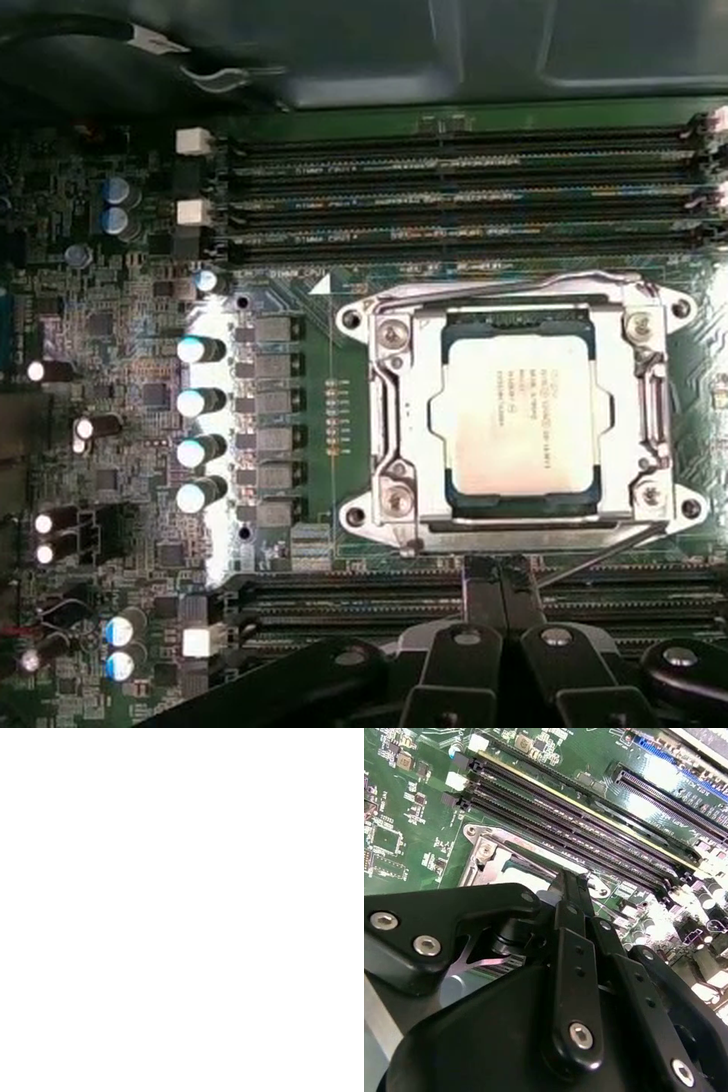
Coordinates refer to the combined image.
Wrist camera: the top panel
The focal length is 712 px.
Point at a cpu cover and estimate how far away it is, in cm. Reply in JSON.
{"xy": [391, 407], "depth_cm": 19.8}
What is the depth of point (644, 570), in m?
0.195
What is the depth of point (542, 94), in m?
0.207
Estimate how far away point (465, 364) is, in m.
0.196
